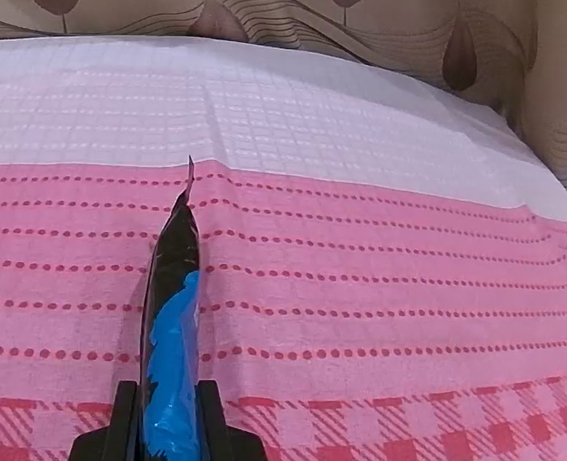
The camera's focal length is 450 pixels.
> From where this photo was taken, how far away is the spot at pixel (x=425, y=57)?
0.46 meters
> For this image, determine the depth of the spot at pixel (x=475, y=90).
0.49 meters
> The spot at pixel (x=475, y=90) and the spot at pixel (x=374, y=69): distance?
0.14 meters
